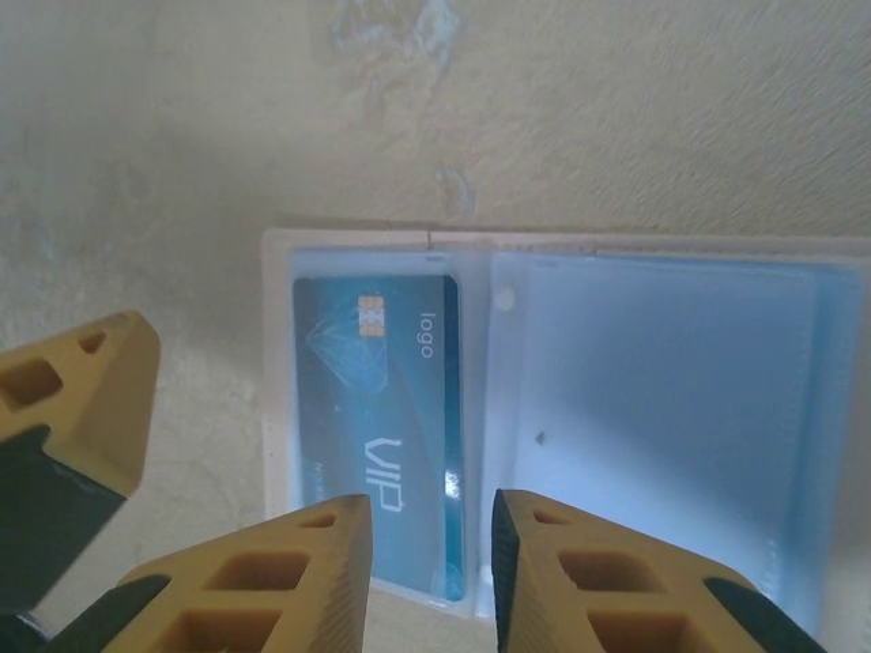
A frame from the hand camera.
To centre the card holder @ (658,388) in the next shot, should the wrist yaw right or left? Right
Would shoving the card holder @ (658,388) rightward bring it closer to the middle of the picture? No
